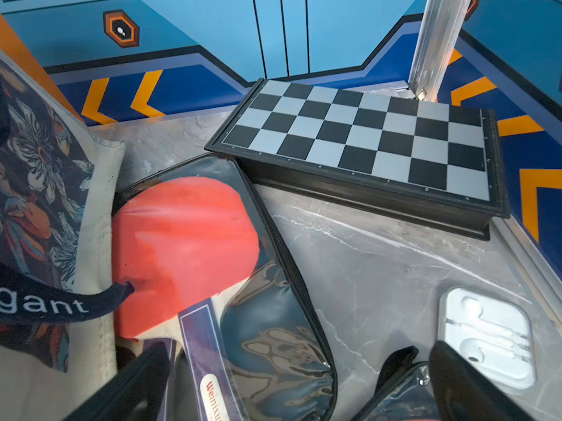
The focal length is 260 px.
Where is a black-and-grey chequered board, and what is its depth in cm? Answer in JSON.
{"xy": [411, 142], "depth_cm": 29.7}
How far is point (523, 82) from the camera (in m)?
0.294
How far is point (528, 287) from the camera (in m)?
0.234
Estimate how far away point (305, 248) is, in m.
0.271
